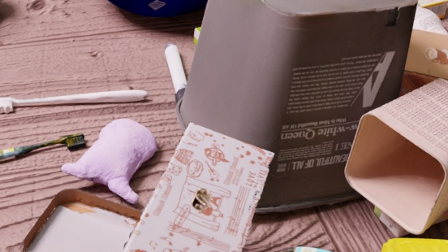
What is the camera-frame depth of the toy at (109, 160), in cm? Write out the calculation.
Edges: (62, 165), (138, 201)
True span across the line of sight ≈ 8.7 cm
Apparent span = √((138 − 62)² + (201 − 165)²) = 84 px
Focal length ≈ 740 px
Distance from the camera = focal length × true span ÷ apparent span = 740 × 8.7 ÷ 84 = 76.6 cm
